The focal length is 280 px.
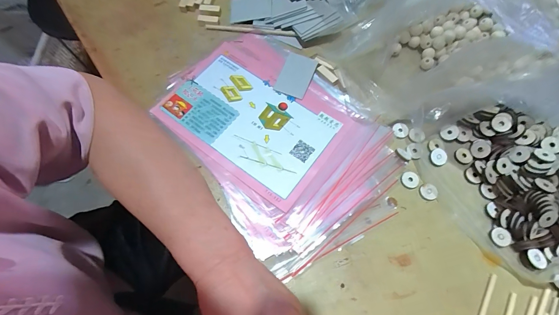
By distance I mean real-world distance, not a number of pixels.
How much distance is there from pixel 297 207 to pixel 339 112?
130 millimetres

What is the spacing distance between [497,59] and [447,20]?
0.288ft

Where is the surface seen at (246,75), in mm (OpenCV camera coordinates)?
(-42, -105, 359)

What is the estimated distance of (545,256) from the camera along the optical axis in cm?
27.9

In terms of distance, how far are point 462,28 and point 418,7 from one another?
2.98 inches

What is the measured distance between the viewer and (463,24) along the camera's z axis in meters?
0.378

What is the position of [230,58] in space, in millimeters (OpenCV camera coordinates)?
(-66, -134, 380)

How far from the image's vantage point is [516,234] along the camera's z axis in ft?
0.940

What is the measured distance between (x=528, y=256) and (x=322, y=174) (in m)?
0.217

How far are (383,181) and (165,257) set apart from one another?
0.343m

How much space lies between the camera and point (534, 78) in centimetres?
34.4

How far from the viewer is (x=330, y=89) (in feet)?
1.177

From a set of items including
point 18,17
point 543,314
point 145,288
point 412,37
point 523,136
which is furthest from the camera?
point 18,17

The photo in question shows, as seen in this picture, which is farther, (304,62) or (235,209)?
(304,62)

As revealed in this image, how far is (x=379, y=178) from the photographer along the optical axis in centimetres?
31.3

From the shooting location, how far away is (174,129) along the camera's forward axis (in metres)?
0.334

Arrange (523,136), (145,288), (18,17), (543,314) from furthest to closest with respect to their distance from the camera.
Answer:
1. (18,17)
2. (145,288)
3. (523,136)
4. (543,314)

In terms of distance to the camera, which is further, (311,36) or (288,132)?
(311,36)

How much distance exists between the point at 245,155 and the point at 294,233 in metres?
0.104

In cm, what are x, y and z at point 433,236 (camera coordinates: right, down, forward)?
(16.3, 8.3, 29.9)

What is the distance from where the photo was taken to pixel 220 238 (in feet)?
0.824

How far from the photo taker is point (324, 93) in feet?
1.177

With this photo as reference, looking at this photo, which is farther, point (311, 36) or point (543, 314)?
point (311, 36)
